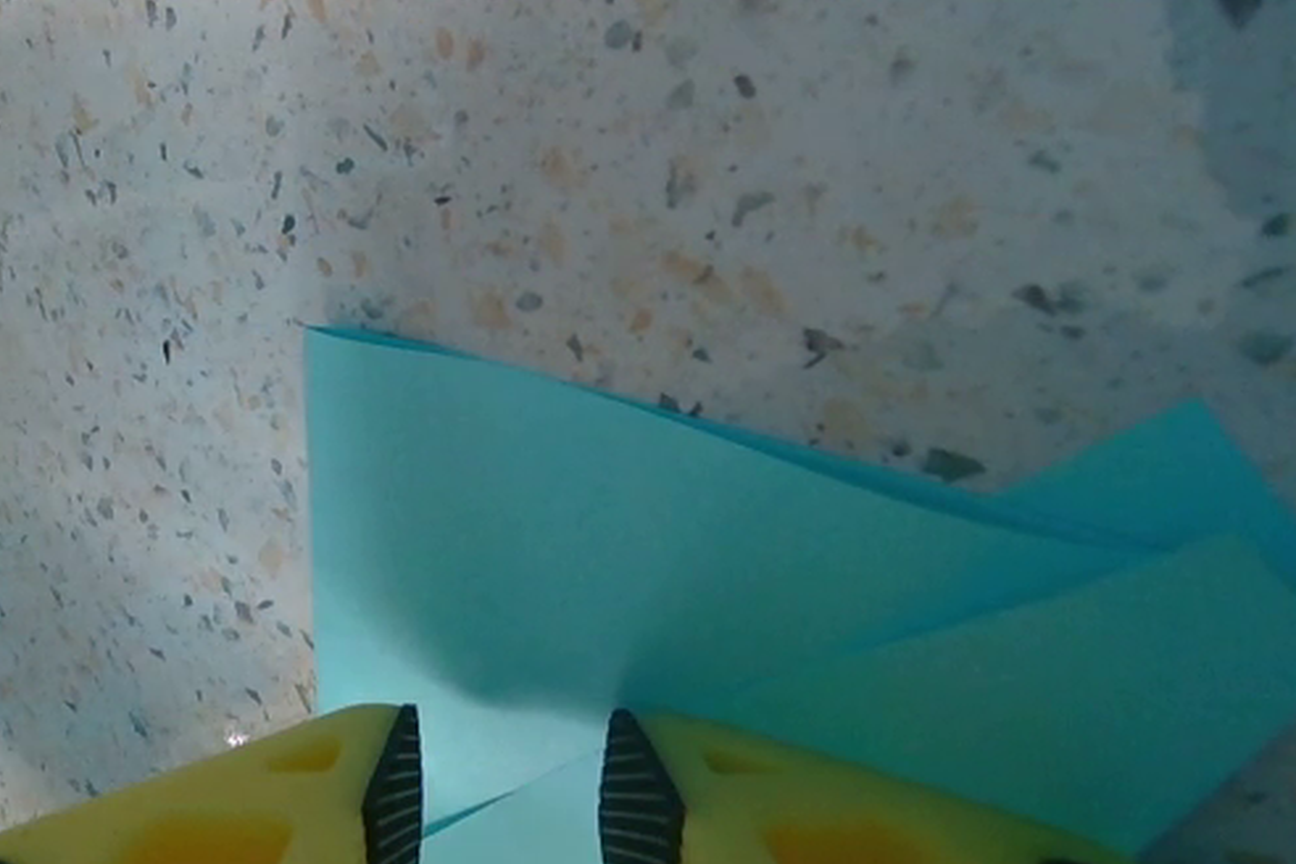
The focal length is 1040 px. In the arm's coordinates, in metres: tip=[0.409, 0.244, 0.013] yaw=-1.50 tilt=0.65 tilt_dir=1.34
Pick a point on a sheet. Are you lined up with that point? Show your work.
Sheet: at (715, 575)
Spot straight below the gripper: (554, 726)
Gap right in the picture ≈ 0.016 m
Gap up in the picture ≈ 0.021 m
Picture right, in the arm's axes = (cos(yaw), sin(yaw)) = (cos(-1.50), sin(-1.50)) = (0.071, -0.997)
Picture up, in the arm's axes = (-sin(yaw), cos(yaw)) = (0.997, 0.071)
Move = gap right × picture right + gap up × picture up = 0.016 × (0.071, -0.997) + 0.021 × (0.997, 0.071) = (0.022, -0.014) m
New position = tip + move = (0.409, 0.244) + (0.022, -0.014) = (0.431, 0.230) m
Distance to move = √(0.022² + (-0.014)²) = 0.026 m
Lined up (within 0.02 m)? 0.026 ≥ 0.02, so no
